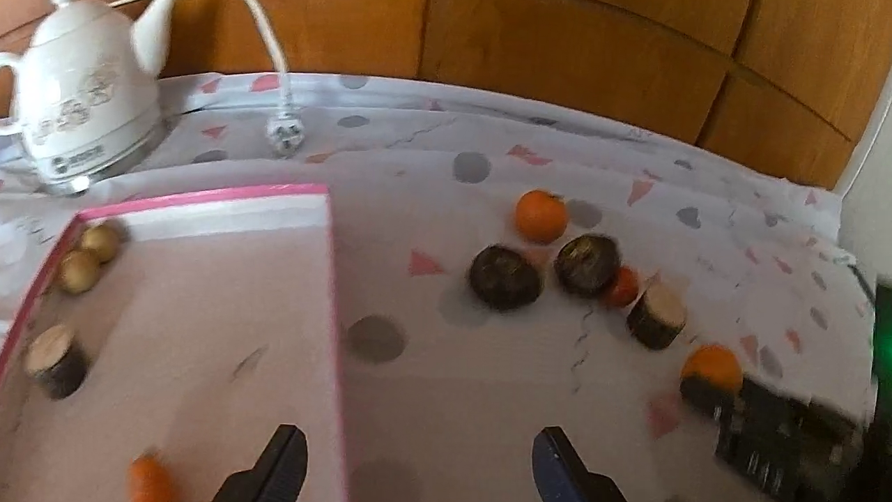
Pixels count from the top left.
Looking through the camera, which side of the dark round fruit at (501, 277) does the kettle not sit on, right or left? Answer: right
A crop window starts centred on the image; to bring it closer to the pink-edged tray at (207, 330), should it slide right or left? Answer: left
To keep a tool well away from the dark round fruit at (501, 277), on which side of the kettle should it wait, right or left in the image? Answer: left
